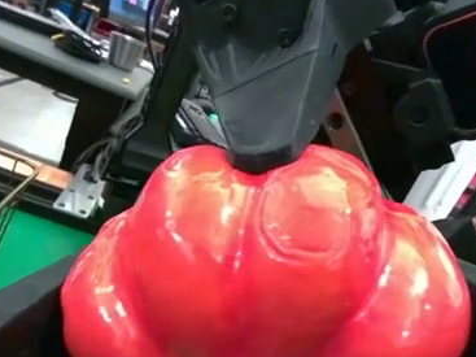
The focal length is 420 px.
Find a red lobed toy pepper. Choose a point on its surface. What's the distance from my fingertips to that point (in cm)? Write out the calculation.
Where the fingertips would meet: at (257, 264), depth ≈ 11.0 cm
Red lobed toy pepper: at (265, 295), depth ≈ 6.4 cm
Forward = object depth - fingertip depth = 6.4 - 11.0 = -4.6 cm
Right of the fingertips ≈ -0.3 cm
Down from the fingertips ≈ -0.3 cm
Total distance = sqrt(forward^2 + right^2 + down^2) = sqrt((-4.6)^2 + (-0.3)^2 + (-0.3)^2) = 4.6 cm
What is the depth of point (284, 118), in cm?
8.2
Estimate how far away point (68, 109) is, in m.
3.789
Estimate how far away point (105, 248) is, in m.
0.081
